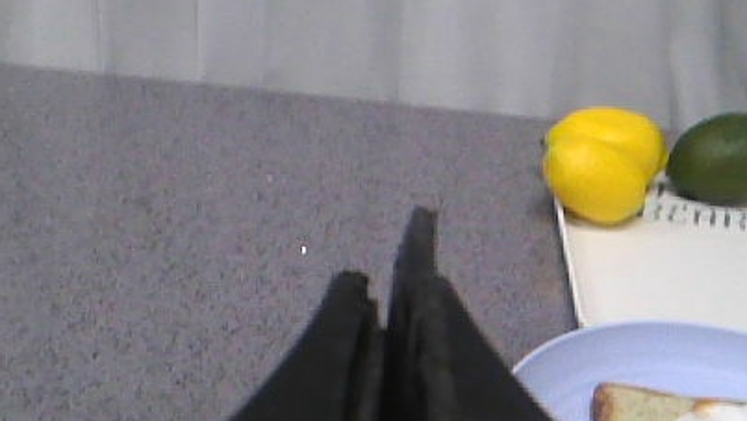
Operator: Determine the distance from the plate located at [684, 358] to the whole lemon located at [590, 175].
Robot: Estimated: 0.163m.
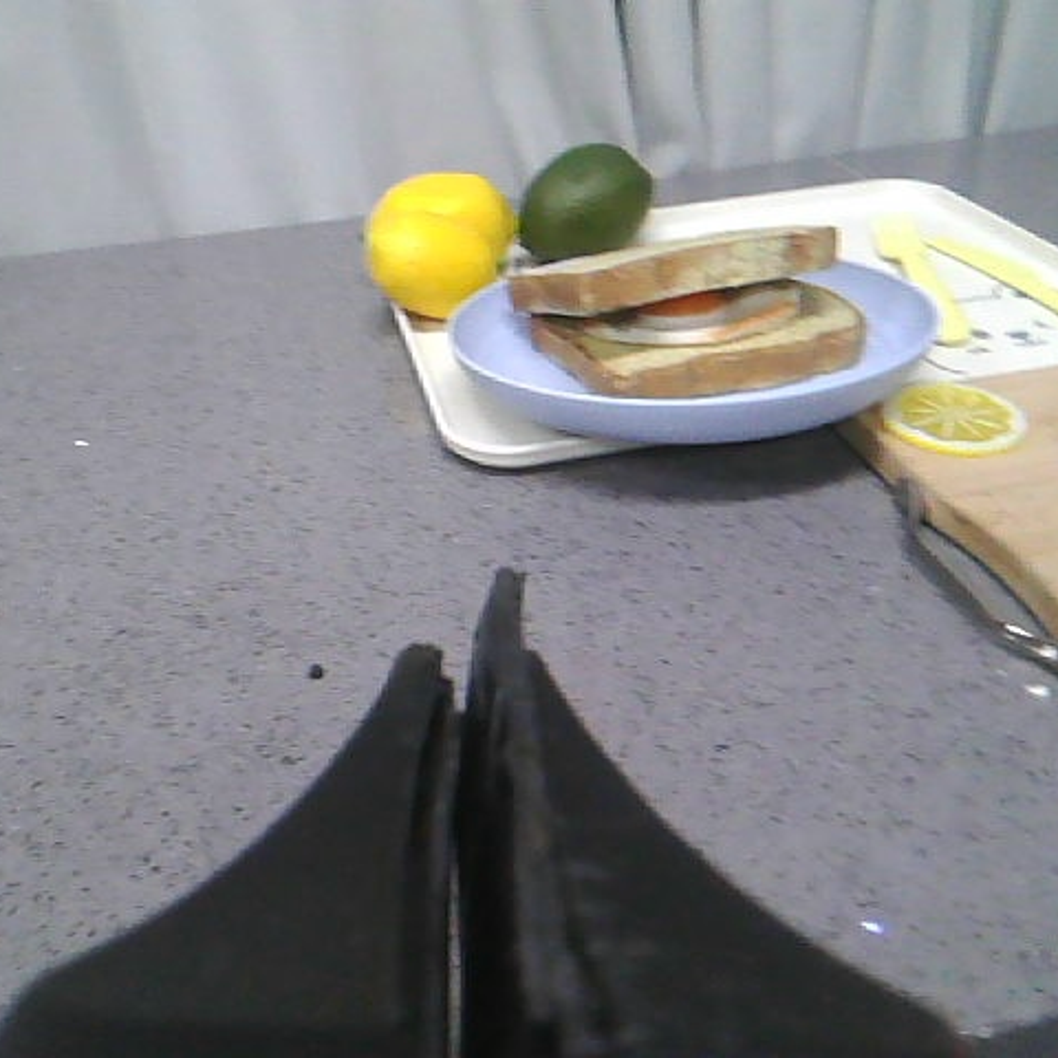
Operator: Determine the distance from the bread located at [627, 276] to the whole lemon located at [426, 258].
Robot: Estimated: 0.155m.
